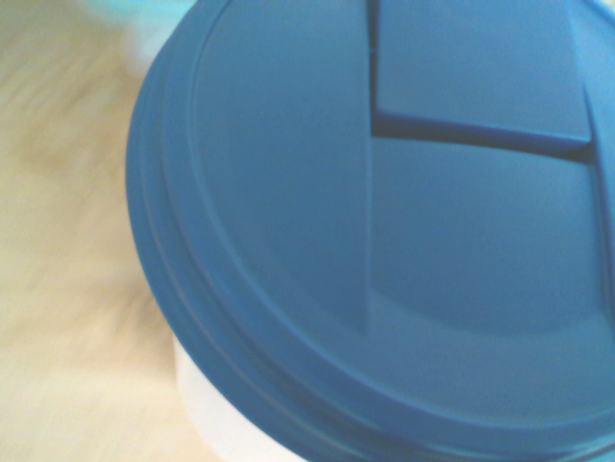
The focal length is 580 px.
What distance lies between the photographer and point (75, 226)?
0.355 m

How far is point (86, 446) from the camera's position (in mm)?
320

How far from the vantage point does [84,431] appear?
1.058 ft

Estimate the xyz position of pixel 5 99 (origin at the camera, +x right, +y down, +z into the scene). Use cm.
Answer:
(-19.2, -8.0, 37.3)

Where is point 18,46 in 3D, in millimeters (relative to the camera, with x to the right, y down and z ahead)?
(-189, -117, 383)

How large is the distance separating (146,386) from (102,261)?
0.079 m

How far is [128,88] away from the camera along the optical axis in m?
0.381

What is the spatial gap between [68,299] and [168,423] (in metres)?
0.092

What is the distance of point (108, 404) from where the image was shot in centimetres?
32.8

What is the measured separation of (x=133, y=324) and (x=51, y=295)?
0.165 ft

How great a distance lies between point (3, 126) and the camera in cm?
36.8

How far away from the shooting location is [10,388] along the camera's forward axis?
326mm

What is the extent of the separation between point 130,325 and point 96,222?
0.067 meters

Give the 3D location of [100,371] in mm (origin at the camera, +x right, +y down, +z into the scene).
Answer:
(-118, 82, 333)

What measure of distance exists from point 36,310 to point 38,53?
168mm

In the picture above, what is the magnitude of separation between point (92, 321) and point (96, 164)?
0.098 metres

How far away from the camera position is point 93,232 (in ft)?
1.163

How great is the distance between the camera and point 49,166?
1.192ft
